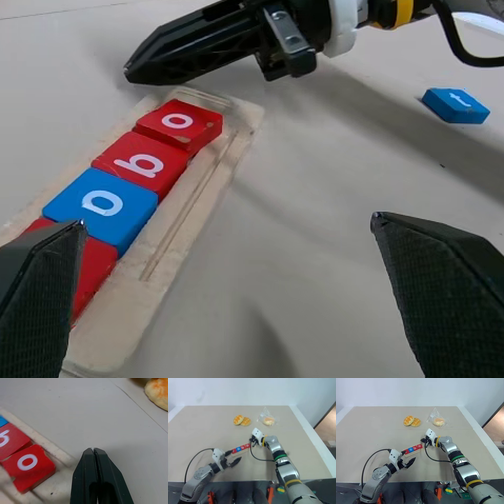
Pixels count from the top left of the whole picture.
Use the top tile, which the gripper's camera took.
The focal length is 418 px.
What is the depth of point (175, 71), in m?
0.23
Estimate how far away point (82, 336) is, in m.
0.13
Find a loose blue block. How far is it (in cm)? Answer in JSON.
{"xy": [455, 104], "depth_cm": 28.8}
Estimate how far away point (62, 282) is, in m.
0.09
